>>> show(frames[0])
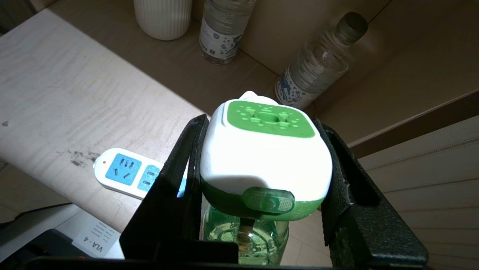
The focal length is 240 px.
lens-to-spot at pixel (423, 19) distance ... 276 millimetres
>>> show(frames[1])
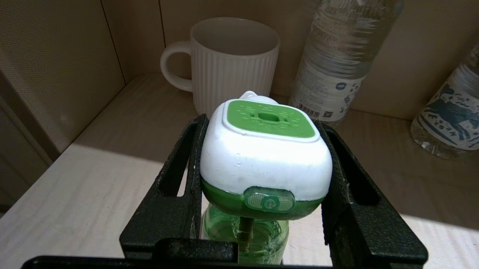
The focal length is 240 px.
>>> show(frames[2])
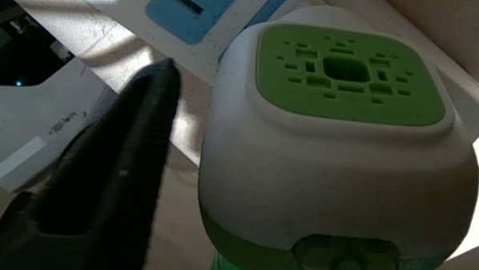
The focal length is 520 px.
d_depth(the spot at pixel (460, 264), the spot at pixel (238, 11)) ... 1195 millimetres
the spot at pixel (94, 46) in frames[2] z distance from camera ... 196 millimetres
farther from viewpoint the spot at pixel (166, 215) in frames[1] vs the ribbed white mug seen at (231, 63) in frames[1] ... the ribbed white mug seen at (231, 63) in frames[1]
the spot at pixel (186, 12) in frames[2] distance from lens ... 153 millimetres
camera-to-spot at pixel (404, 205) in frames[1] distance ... 224 millimetres
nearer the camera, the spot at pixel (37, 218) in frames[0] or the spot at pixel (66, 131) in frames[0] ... the spot at pixel (66, 131) in frames[0]
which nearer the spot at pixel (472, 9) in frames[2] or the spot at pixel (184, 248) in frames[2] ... the spot at pixel (472, 9) in frames[2]
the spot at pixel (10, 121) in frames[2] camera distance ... 868 millimetres
